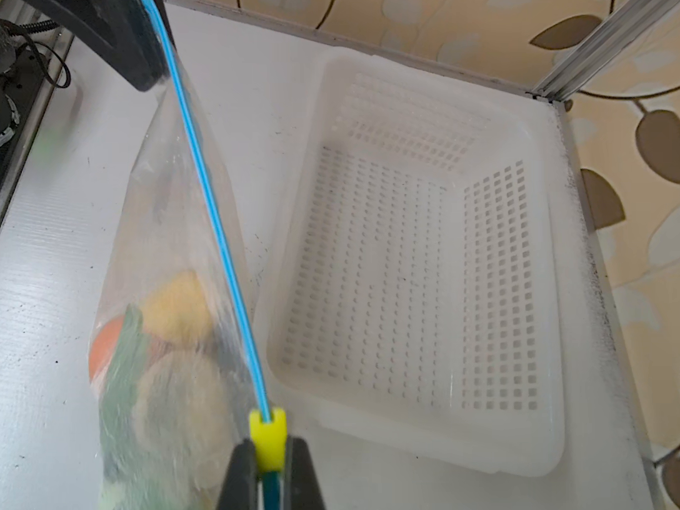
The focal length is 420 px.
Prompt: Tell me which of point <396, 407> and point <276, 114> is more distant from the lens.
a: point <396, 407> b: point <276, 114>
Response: b: point <276, 114>

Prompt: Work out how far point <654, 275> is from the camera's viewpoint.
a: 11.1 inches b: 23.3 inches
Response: b: 23.3 inches

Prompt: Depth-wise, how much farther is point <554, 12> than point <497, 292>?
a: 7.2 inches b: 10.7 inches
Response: a: 7.2 inches

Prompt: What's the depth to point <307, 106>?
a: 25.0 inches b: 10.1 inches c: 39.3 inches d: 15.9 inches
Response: d: 15.9 inches

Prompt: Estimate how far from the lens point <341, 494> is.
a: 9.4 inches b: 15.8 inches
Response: b: 15.8 inches

